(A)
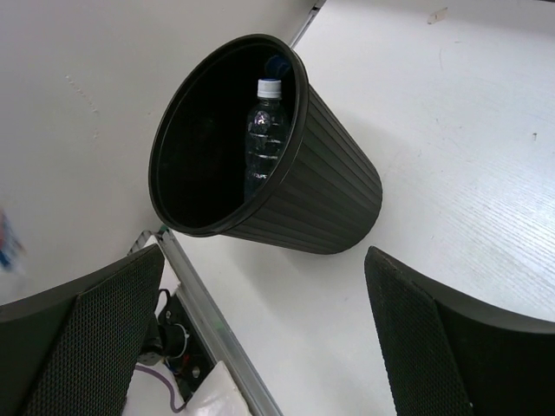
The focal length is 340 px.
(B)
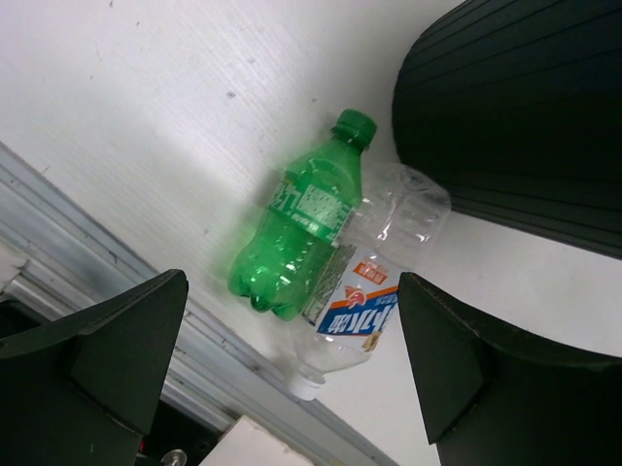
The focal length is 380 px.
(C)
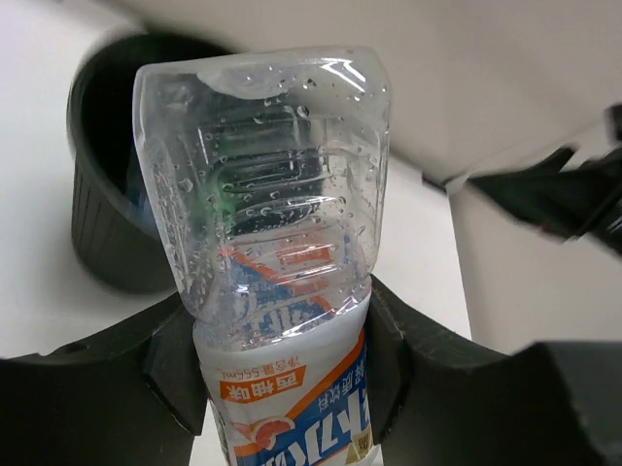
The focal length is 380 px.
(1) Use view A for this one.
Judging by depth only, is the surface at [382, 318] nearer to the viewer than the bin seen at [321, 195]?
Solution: Yes
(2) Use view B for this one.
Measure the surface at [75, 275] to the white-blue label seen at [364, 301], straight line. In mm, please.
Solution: 211 millimeters
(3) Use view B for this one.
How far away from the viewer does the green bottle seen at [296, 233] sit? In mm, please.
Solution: 264 millimeters
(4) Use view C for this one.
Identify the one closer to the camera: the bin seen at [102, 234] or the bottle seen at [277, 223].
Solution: The bottle
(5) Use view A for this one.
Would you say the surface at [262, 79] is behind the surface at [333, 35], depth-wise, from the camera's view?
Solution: No
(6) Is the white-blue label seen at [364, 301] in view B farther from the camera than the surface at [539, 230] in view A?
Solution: No
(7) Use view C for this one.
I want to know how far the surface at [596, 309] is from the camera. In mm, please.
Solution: 777 millimeters
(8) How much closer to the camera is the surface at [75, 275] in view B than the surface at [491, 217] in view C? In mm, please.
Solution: 751 millimeters
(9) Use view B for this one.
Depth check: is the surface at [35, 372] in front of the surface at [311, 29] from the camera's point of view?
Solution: Yes
